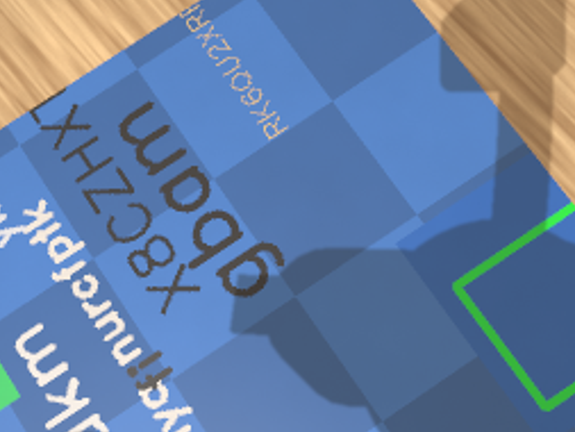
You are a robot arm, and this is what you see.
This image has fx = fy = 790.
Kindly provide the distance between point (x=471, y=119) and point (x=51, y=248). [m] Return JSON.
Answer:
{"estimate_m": 0.167}
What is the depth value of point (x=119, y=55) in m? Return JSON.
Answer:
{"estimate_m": 0.317}
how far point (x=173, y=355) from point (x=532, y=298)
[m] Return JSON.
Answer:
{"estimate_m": 0.133}
